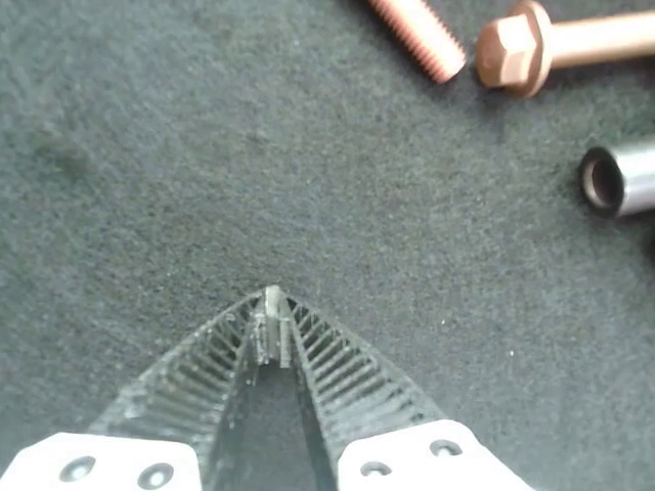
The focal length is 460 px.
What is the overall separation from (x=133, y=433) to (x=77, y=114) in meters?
0.10

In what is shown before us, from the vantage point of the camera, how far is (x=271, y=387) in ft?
0.50

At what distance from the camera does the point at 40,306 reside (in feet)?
0.48

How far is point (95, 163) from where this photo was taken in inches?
5.56

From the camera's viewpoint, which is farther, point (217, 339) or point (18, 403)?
point (18, 403)

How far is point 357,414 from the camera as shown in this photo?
0.09 m

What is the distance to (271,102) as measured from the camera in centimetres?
14.3

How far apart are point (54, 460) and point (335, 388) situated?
4.9 centimetres

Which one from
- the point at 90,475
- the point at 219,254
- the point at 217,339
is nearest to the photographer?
the point at 90,475

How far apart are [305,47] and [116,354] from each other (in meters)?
0.11

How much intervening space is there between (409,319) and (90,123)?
118mm

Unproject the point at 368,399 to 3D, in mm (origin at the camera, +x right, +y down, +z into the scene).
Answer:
(10, 31, 90)

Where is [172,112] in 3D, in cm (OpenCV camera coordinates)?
(-4.4, -3.8, 14.1)

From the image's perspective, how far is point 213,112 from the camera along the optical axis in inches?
5.58

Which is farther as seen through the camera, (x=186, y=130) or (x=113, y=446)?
(x=186, y=130)

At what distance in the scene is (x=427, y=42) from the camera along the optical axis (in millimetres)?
138

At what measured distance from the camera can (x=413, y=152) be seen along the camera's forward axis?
149mm

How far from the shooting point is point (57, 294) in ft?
0.48

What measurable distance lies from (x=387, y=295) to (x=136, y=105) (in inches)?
3.86

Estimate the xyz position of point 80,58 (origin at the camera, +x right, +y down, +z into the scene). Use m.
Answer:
(-0.070, -0.052, 0.136)

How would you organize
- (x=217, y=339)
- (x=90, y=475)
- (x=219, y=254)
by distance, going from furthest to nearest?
1. (x=219, y=254)
2. (x=217, y=339)
3. (x=90, y=475)

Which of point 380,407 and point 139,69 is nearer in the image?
point 380,407

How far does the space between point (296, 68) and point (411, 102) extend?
3.7 cm
